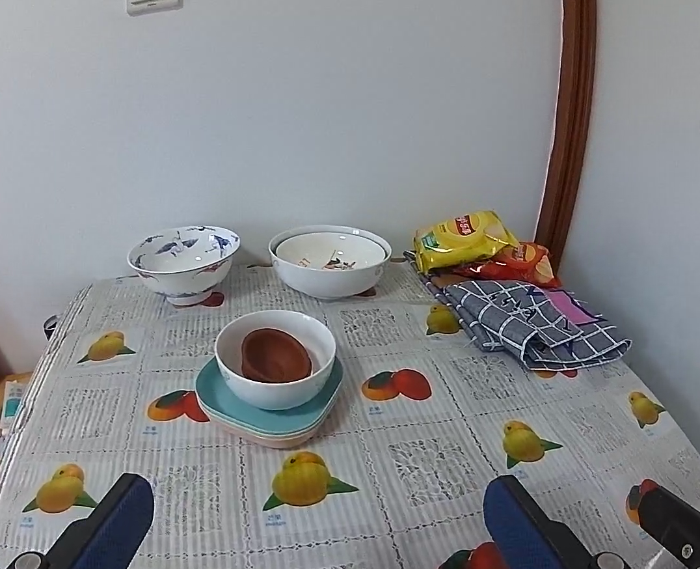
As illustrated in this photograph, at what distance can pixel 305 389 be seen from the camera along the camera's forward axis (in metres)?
0.359

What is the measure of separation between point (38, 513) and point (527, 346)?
616mm

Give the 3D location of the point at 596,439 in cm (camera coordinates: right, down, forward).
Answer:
(30.6, 17.0, 39.3)

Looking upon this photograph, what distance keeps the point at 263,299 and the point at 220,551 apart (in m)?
0.404

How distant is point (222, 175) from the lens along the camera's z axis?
65.8 centimetres

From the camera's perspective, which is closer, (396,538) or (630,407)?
(396,538)

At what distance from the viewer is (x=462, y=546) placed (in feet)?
0.913

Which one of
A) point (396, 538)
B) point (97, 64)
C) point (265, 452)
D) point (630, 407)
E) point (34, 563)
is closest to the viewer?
point (34, 563)

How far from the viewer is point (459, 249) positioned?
679 millimetres

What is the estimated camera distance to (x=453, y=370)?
49.2 centimetres

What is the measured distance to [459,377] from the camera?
478mm

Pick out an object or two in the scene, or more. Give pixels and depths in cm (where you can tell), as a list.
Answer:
- brown bowl (274,356): 40.0 cm
- blue-patterned bowl (184,259)
- wide white bowl (328,261)

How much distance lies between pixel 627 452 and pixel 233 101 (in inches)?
30.29

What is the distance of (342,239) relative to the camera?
71.8 cm

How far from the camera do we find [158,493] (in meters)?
0.297

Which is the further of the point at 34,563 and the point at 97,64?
the point at 97,64

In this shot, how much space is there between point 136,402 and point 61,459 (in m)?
0.113

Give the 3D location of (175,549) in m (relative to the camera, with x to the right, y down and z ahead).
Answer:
(-0.142, 0.210, 0.250)
